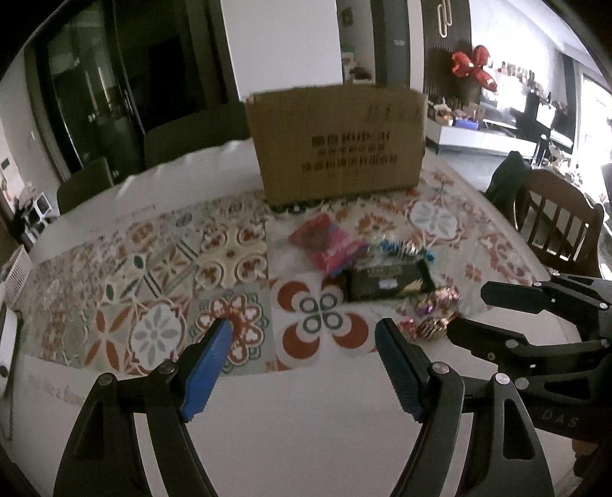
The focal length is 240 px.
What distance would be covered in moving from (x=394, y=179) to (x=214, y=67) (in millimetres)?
1337

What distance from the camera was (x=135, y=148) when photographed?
1.166 metres

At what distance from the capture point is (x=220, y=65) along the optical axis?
0.877 meters

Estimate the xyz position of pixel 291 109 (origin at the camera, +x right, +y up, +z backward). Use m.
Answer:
(-0.013, 0.167, -0.223)

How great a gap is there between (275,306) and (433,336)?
0.491ft

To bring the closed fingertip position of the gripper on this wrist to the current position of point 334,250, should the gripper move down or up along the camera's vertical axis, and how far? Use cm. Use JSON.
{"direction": "up", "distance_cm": 4.4}

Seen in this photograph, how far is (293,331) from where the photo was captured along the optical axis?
204 millimetres

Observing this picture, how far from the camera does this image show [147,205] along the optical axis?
404 millimetres

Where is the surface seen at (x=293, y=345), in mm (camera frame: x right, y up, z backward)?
(-9, -74, -195)

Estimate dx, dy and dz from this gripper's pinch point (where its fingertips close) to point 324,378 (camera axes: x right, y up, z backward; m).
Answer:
(0.018, -0.061, -0.042)

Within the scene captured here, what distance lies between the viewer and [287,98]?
213 millimetres

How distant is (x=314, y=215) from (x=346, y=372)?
0.672ft

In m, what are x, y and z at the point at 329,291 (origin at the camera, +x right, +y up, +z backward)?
(0.026, -0.031, -0.229)

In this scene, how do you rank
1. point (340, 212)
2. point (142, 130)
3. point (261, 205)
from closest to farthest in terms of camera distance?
point (340, 212) < point (261, 205) < point (142, 130)

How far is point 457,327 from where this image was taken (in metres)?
0.113

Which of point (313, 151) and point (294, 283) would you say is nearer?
point (294, 283)

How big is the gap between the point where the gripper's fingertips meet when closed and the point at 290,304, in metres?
0.094

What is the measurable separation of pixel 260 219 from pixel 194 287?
128 mm

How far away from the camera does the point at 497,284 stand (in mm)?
126

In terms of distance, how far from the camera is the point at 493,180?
36.8 centimetres

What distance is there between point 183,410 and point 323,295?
18.1 centimetres

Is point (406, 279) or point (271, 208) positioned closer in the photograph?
point (406, 279)

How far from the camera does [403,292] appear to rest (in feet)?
0.686

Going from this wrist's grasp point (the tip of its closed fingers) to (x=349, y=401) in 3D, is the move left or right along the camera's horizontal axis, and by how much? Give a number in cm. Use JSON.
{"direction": "right", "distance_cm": 3.6}

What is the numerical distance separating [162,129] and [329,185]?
2.020 ft

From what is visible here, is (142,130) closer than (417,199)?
No

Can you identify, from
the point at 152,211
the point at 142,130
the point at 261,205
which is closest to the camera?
the point at 261,205
